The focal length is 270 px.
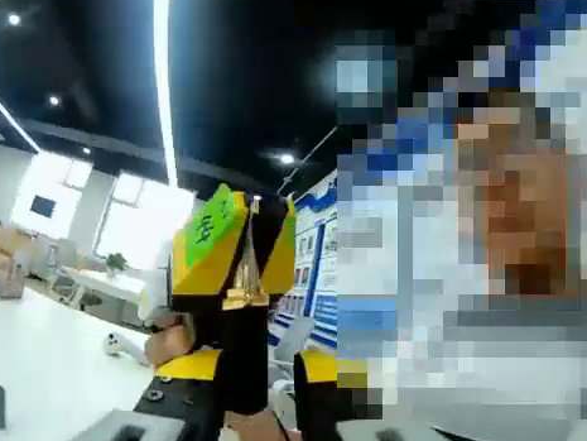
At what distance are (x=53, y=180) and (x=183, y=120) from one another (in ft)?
11.333

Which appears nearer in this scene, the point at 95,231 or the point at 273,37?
the point at 273,37

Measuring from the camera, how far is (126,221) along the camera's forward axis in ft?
13.993

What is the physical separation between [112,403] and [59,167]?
19.542ft

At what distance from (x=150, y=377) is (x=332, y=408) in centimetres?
56.2

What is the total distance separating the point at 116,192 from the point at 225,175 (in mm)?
2288

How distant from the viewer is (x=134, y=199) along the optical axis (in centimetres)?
444.4

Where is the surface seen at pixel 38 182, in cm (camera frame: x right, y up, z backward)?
(-518.5, 82.8, -353.1)

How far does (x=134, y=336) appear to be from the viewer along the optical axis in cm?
67.1

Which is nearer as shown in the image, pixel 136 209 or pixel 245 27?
pixel 245 27

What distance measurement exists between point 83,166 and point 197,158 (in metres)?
2.729

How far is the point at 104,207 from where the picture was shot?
162.72 inches

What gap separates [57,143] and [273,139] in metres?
4.507

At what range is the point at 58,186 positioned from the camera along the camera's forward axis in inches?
148.51

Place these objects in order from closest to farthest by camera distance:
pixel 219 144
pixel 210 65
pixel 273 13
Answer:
pixel 273 13, pixel 210 65, pixel 219 144

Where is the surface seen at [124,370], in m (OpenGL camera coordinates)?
(-0.347, -0.323, -0.412)

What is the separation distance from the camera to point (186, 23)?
179.7cm

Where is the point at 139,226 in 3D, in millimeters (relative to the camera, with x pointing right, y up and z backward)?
(-2839, -113, -4340)

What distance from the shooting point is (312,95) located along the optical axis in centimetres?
265.0

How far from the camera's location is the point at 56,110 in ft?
9.148

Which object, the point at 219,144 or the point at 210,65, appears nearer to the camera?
the point at 210,65

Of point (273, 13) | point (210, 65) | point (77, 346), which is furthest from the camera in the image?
point (210, 65)

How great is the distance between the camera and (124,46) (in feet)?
6.378
